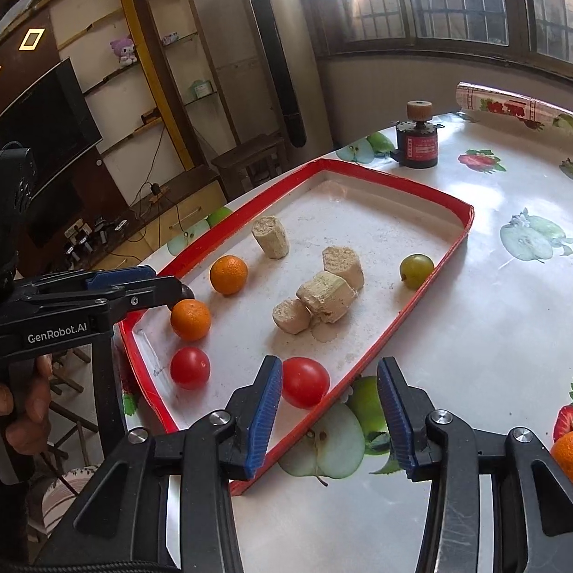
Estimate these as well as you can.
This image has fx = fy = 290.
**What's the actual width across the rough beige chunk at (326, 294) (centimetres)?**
3.2 cm

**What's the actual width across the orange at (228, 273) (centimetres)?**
3.5 cm

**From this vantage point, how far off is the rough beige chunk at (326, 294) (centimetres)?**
19.1 cm

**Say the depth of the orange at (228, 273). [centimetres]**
23.3 cm

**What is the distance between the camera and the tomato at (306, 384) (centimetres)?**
16.1 cm

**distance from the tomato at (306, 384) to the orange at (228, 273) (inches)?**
4.8 in

